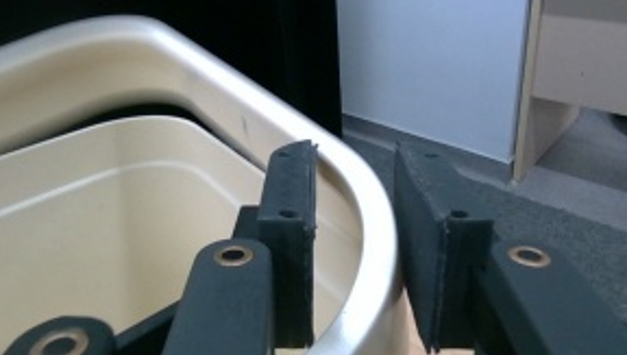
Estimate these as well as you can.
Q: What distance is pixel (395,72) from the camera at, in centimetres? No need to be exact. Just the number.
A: 176
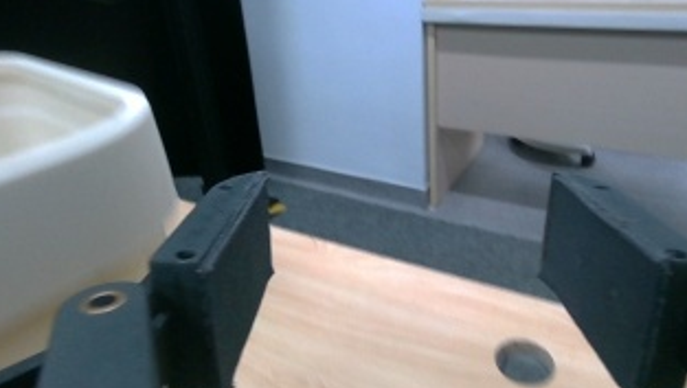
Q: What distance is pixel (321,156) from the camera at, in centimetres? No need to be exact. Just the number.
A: 194
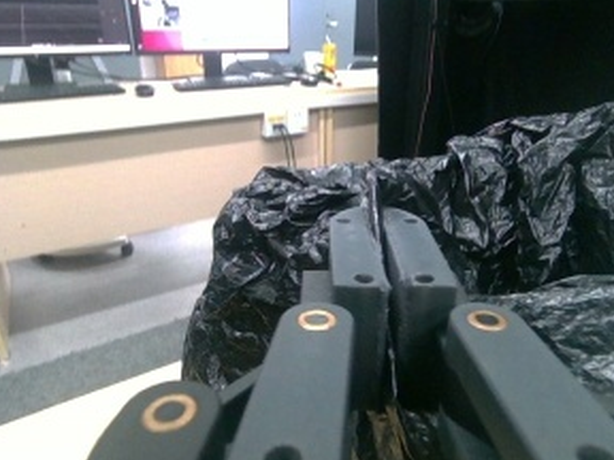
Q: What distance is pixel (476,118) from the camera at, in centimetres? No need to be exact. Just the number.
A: 152
